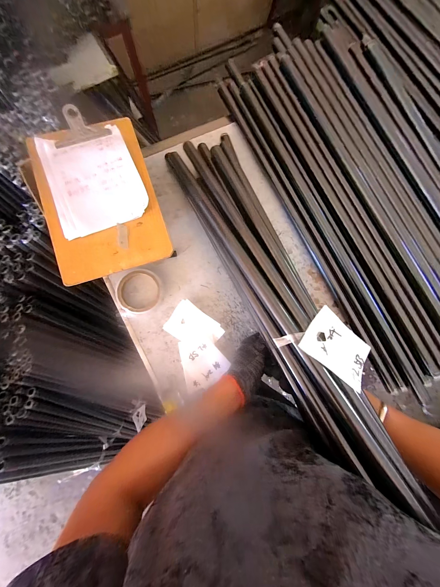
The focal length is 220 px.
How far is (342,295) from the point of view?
50.0 cm

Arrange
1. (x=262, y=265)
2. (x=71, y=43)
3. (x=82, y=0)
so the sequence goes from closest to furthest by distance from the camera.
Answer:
(x=262, y=265) → (x=82, y=0) → (x=71, y=43)

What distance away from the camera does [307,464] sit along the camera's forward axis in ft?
0.77

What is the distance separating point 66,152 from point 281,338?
488mm

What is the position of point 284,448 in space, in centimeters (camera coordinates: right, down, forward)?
(8.0, 19.4, 26.9)

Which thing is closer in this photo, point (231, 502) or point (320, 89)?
point (231, 502)

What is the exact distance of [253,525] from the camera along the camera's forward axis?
0.18 m

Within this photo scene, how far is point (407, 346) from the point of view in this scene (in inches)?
19.04

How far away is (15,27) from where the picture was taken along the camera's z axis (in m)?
0.44

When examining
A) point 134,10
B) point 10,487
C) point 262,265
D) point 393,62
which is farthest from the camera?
point 134,10

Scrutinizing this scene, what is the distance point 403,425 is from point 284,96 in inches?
28.71

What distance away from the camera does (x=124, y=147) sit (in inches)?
15.62

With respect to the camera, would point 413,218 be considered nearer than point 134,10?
Yes

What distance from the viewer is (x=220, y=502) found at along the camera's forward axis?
0.19 m

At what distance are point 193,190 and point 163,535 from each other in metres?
0.48

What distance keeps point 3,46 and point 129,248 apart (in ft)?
1.84

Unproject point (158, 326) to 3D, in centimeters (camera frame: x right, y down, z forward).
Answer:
(-13.6, 7.2, 47.4)

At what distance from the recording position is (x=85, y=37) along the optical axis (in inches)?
21.24

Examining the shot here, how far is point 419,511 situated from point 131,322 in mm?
500

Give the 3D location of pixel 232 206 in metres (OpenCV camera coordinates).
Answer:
(0.024, -0.163, 0.404)

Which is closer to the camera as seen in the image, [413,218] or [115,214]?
[115,214]

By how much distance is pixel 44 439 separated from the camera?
556 mm

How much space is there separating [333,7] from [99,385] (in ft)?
4.39
